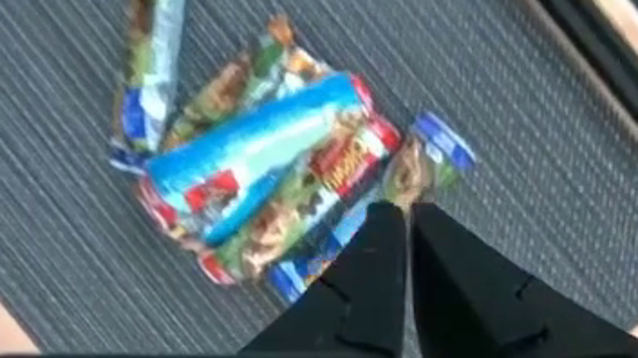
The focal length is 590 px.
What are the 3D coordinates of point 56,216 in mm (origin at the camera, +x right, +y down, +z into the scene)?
(-154, 21, 362)

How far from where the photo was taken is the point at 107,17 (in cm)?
34.8

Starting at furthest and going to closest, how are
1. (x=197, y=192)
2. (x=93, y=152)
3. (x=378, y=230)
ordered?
(x=93, y=152)
(x=197, y=192)
(x=378, y=230)

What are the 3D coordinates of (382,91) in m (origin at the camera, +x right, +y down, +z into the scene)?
(0.037, -0.051, 0.339)

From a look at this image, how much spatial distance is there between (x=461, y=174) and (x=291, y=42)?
4.83 inches

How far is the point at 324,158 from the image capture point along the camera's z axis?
0.330m

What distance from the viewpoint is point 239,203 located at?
12.76 inches

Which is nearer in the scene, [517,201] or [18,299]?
[517,201]

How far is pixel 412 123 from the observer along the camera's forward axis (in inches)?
13.26

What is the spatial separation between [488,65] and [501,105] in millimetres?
24

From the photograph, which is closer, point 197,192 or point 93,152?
point 197,192

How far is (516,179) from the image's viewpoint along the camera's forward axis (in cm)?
33.6

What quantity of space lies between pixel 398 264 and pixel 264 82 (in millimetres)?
255

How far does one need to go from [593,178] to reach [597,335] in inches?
11.94

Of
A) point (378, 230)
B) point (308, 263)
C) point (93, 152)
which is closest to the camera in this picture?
point (378, 230)

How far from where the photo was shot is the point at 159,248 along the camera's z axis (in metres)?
0.358

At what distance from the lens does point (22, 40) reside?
35.3 cm

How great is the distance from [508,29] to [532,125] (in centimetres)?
5.7

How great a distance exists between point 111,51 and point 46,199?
0.315ft

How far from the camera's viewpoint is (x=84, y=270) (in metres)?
0.364

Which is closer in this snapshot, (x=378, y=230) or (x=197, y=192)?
(x=378, y=230)

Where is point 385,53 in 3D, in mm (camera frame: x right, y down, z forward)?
(39, -73, 336)

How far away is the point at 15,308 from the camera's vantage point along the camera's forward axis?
369 millimetres
